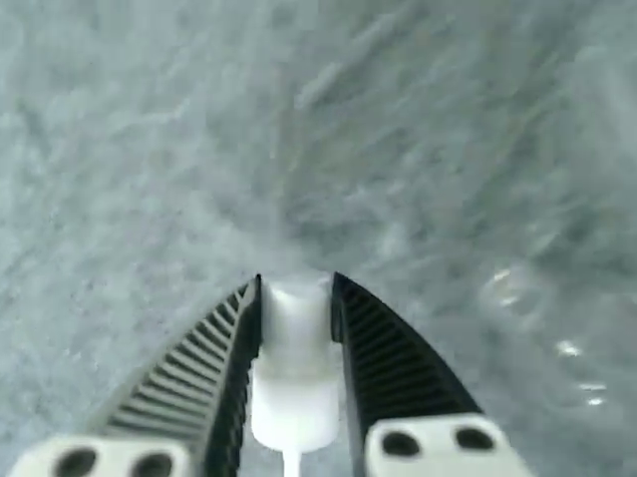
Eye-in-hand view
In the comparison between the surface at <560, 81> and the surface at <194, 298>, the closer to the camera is the surface at <560, 81>.
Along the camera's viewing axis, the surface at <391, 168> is 14.5 cm out.
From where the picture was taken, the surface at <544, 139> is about 13.8 cm away.
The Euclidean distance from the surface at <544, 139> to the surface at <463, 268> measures 4.6 cm.
